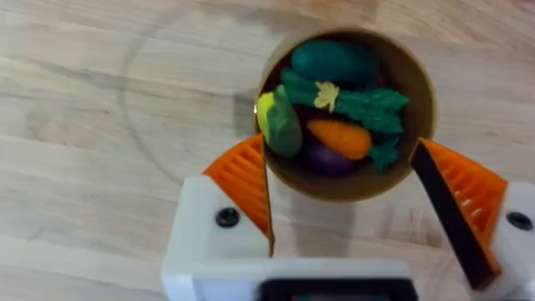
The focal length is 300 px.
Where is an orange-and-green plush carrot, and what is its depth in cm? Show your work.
Pixel: (338, 135)
Endpoints: (307, 129), (397, 156)
Apparent span = √((397 − 307)² + (156 − 129)²) = 94 px
Actual span ≈ 7.8 cm
Distance = focal length × actual span / apparent span = 300 × 7.8 / 94 = 24.9 cm
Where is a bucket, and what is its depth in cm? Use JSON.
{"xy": [418, 93], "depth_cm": 24.0}
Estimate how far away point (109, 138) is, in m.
0.356
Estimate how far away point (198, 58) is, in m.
0.336
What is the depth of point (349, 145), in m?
0.243
